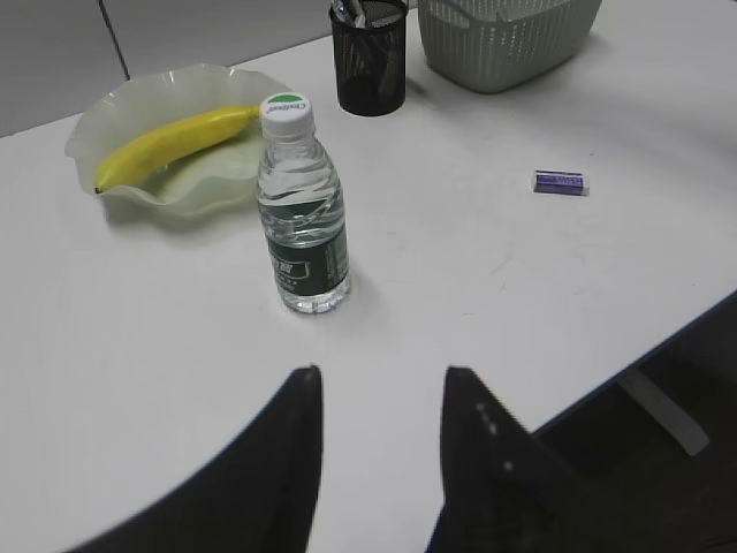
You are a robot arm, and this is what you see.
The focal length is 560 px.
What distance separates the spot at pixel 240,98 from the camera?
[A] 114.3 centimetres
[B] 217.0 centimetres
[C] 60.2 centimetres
C
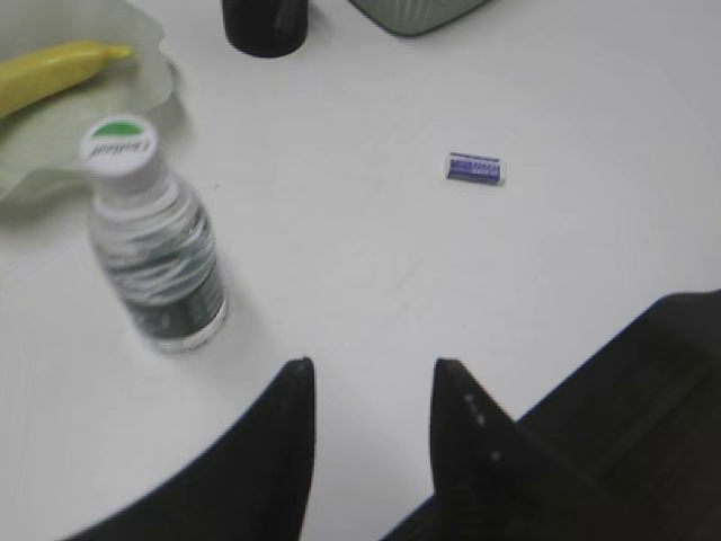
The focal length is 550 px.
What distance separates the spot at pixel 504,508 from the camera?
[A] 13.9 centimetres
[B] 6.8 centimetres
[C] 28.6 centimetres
B
